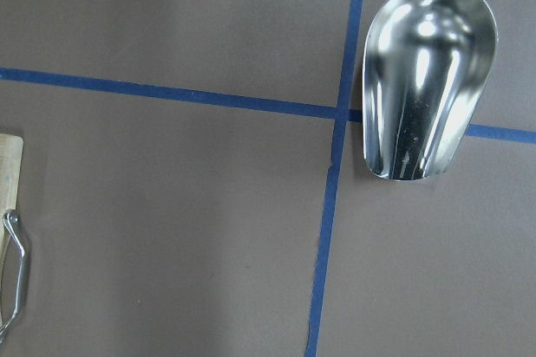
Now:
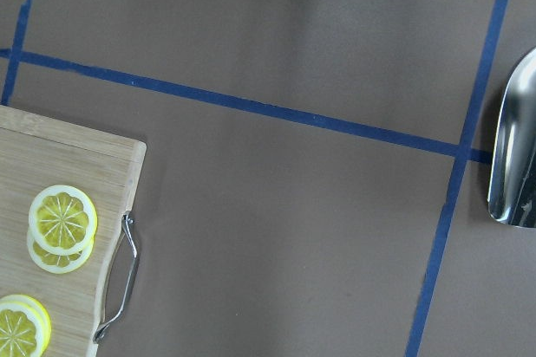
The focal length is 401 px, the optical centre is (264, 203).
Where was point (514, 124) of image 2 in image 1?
[380, 82]
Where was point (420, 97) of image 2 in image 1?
[294, 64]
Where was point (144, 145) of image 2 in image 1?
[20, 139]
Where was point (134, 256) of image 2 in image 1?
[22, 255]
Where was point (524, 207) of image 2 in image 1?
[404, 160]
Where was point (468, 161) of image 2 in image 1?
[348, 122]
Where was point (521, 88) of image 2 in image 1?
[383, 46]
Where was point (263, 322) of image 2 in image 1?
[167, 306]
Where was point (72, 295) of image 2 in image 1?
out of view
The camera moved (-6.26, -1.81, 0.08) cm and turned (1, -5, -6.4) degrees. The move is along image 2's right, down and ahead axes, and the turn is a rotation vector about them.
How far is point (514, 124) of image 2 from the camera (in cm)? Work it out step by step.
Same point in image 1: (380, 82)
Lens distortion: small
Corrected for the turn = (380, 82) rotated by (-1, 5, 6.4) degrees = (431, 102)
Disparity in x = 431 - 514 = -83 px
Pixels from centre = 431 - 264 = 167 px
Depth = (focal length · move right - pixels from centre · move ahead) / disparity = (401 · (-6.26) - 167 · 0.08) / (-83) = (-2510.26 - 13.36) / (-83) = -2523.62 / (-83) = 30.4 cm
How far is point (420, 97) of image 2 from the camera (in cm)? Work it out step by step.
Same point in image 1: (294, 64)
Lens distortion: small
Corrected for the turn = (294, 64) rotated by (-1, 5, 6.4) degrees = (344, 76)
Disparity in x = 344 - 420 = -76 px
Pixels from centre = 344 - 264 = 80 px
Depth = (focal length · move right - pixels from centre · move ahead) / disparity = (401 · (-6.26) - 80 · 0.08) / (-76) = (-2510.26 - 6.4) / (-76) = -2516.66 / (-76) = 33.1 cm
